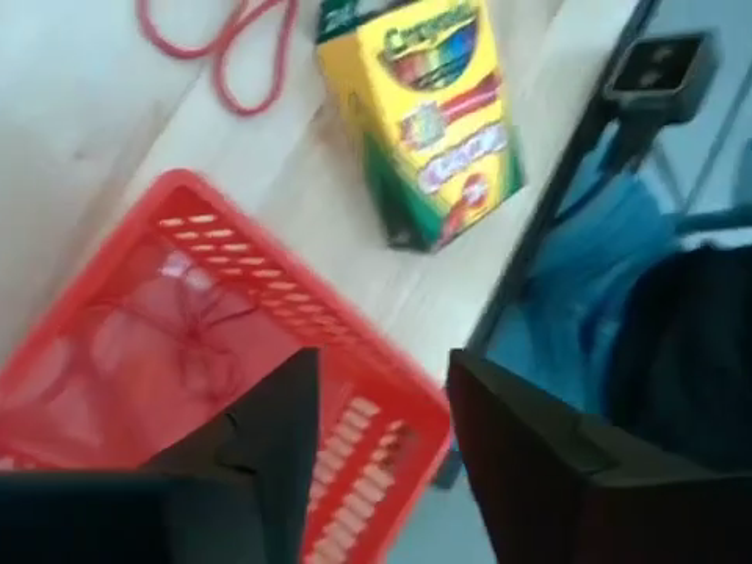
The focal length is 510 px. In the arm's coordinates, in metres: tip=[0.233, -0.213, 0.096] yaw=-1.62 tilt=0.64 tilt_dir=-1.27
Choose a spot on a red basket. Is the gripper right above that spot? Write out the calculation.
Red basket: at (191, 281)
Spot straight below the gripper: (212, 304)
Offset right in the picture ≈ -0.007 m
Offset up in the picture ≈ 0.010 m
Picture right, in the arm's axes = (cos(yaw), sin(yaw)) = (cos(-1.62), sin(-1.62)) = (-0.049, -0.999)
Picture up, in the arm's axes = (-sin(yaw), cos(yaw)) = (0.999, -0.049)
Move = offset right * picture right + offset up * picture up = -0.007 * (-0.049, -0.999) + 0.010 * (0.999, -0.049) = (0.010, 0.007) m
New position = tip + move = (0.233, -0.213) + (0.010, 0.007) = (0.243, -0.206) m
Length of the move = sqrt(0.010^2 + 0.007^2) = 0.012 m
Lined up (within 0.02 m)? 0.012 < 0.02, so yes
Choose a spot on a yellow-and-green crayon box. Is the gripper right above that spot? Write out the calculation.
Yellow-and-green crayon box: at (408, 55)
Spot straight below the gripper: (212, 304)
Offset right in the picture ≈ 0.070 m
Offset up in the picture ≈ 0.096 m
Picture right, in the arm's axes = (cos(yaw), sin(yaw)) = (cos(-1.62), sin(-1.62)) = (-0.049, -0.999)
Picture up, in the arm's axes = (-sin(yaw), cos(yaw)) = (0.999, -0.049)
Move = offset right * picture right + offset up * picture up = 0.070 * (-0.049, -0.999) + 0.096 * (0.999, -0.049) = (0.092, -0.075) m
New position = tip + move = (0.233, -0.213) + (0.092, -0.075) = (0.325, -0.288) m
Length of the move = sqrt(0.092^2 + (-0.075)^2) = 0.119 m
Lined up (within 0.02 m)? 0.119 >= 0.02, so no
